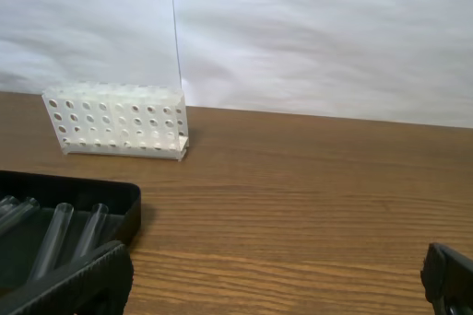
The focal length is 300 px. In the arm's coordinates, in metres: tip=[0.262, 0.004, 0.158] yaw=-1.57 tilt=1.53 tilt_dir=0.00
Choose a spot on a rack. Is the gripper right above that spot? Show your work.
Rack: at (117, 121)
Spot straight below the gripper: below the image
Offset right in the image ≈ -0.230 m
Offset up in the image ≈ 0.332 m
Image right, in the arm's axes = (cos(yaw), sin(yaw)) = (cos(-1.57), sin(-1.57)) = (0.001, -1.000)
Image up, in the arm's axes = (-sin(yaw), cos(yaw)) = (1.000, 0.001)
Move = offset right · image right + offset up · image up = -0.230 · (0.001, -1.000) + 0.332 · (1.000, 0.001) = (0.332, 0.230) m
Target = tip + move = (0.262, 0.004) + (0.332, 0.230) = (0.594, 0.234) m
Length of the move = √(0.332² + 0.230²) = 0.404 m
Lined up (within 0.02 m)? 0.404 ≥ 0.02, so no
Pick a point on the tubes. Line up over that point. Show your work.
Tubes: at (56, 230)
Spot straight below the gripper: below the image
Offset right in the image ≈ -0.226 m
Offset up in the image ≈ 0.164 m
Image right, in the arm's axes = (cos(yaw), sin(yaw)) = (cos(-1.57), sin(-1.57)) = (0.001, -1.000)
Image up, in the arm's axes = (-sin(yaw), cos(yaw)) = (1.000, 0.001)
Move = offset right · image right + offset up · image up = -0.226 · (0.001, -1.000) + 0.164 · (1.000, 0.001) = (0.164, 0.226) m
Target = tip + move = (0.262, 0.004) + (0.164, 0.226) = (0.426, 0.230) m
Length of the move = √(0.164² + 0.226²) = 0.279 m
Lined up to begin with (within 0.02 m)? 0.279 ≥ 0.02, so no
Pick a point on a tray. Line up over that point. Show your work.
Tray: at (121, 202)
Spot straight below the gripper: below the image
Offset right in the image ≈ -0.171 m
Offset up in the image ≈ 0.199 m
Image right, in the arm's axes = (cos(yaw), sin(yaw)) = (cos(-1.57), sin(-1.57)) = (0.001, -1.000)
Image up, in the arm's axes = (-sin(yaw), cos(yaw)) = (1.000, 0.001)
Move = offset right · image right + offset up · image up = -0.171 · (0.001, -1.000) + 0.199 · (1.000, 0.001) = (0.199, 0.171) m
Target = tip + move = (0.262, 0.004) + (0.199, 0.171) = (0.461, 0.175) m
Length of the move = √(0.199² + 0.171²) = 0.262 m
Lined up to begin with (within 0.02 m)? 0.262 ≥ 0.02, so no
